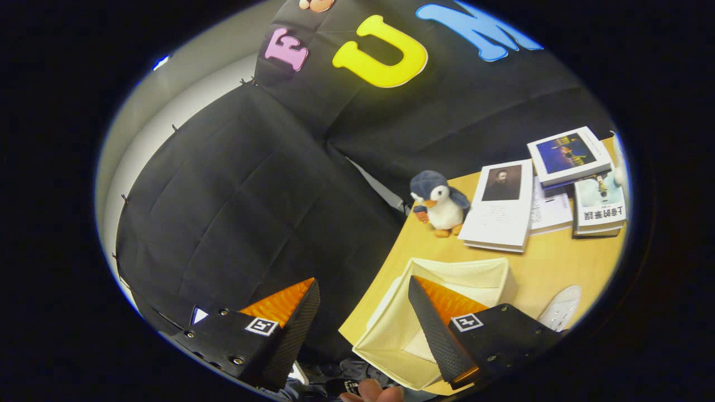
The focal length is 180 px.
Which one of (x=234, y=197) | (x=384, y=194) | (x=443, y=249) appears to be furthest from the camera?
(x=384, y=194)

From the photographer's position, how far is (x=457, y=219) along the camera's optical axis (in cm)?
47.5

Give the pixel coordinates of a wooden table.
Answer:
(558,268)

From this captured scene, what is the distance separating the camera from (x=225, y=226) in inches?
28.60

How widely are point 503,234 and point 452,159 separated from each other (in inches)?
19.01

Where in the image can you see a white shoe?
(560,308)

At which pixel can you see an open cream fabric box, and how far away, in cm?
(491, 273), 21.9 cm

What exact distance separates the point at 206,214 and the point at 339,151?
873mm

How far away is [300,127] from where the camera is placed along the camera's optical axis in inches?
39.03

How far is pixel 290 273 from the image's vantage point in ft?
2.82

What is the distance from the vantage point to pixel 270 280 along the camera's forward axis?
79.5cm

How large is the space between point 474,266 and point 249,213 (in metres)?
0.95

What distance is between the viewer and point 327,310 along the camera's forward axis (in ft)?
3.01

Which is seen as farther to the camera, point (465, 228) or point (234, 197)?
point (234, 197)

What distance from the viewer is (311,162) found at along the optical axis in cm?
100.6

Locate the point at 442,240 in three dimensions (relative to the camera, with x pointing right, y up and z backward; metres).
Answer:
(0.254, -0.118, -0.546)

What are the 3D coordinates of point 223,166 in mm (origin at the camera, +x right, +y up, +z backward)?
(-762, 264, -760)

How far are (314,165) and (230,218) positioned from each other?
0.58 metres

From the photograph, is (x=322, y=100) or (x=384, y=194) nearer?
(x=322, y=100)

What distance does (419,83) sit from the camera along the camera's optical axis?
1.558ft
